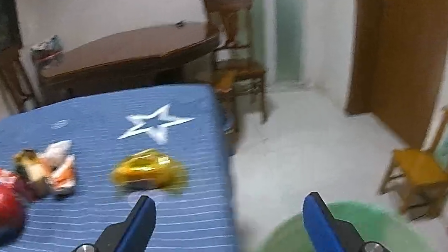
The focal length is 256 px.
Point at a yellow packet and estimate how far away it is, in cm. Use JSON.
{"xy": [144, 173], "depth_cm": 33.4}
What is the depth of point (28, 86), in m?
1.49
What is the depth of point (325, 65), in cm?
214.0
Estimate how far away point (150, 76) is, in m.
1.09
